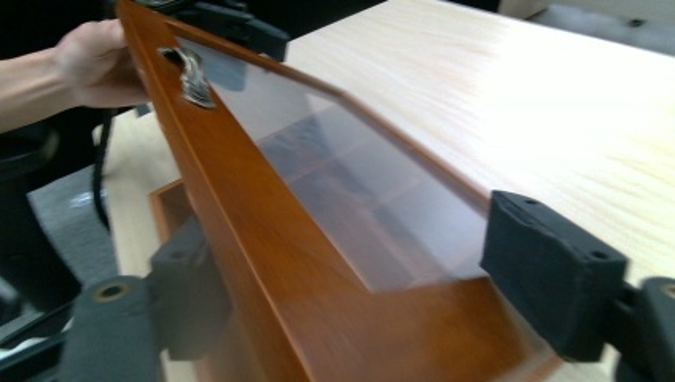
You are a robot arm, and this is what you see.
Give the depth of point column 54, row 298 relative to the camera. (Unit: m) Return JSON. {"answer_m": 0.478}
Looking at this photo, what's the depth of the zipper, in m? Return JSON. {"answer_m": null}
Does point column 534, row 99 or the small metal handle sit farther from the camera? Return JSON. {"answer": "point column 534, row 99"}
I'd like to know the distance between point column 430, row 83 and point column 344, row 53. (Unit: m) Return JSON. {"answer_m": 0.165}
